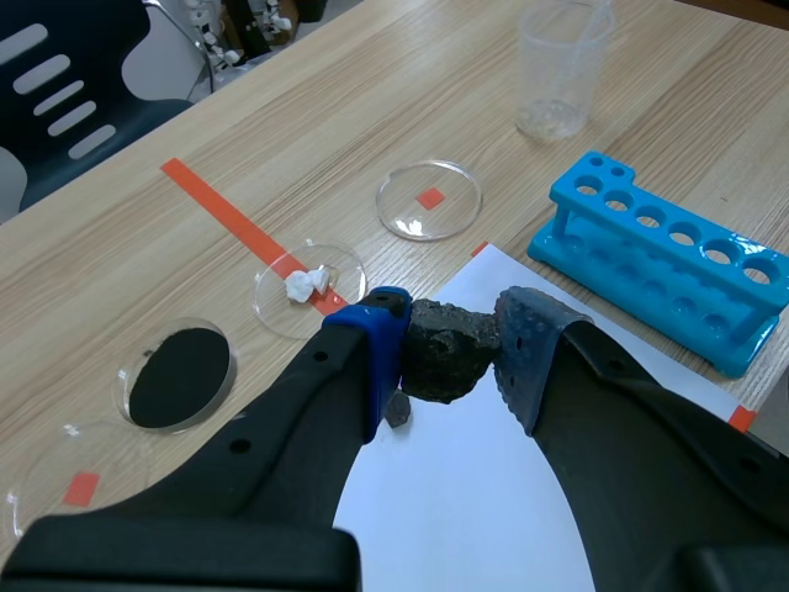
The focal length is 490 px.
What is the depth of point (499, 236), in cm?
39.5
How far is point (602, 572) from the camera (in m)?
0.096
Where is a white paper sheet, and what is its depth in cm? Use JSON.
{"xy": [453, 505], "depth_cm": 29.0}
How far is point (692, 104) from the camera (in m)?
0.455
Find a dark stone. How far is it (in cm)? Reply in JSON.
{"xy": [450, 345], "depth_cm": 13.8}
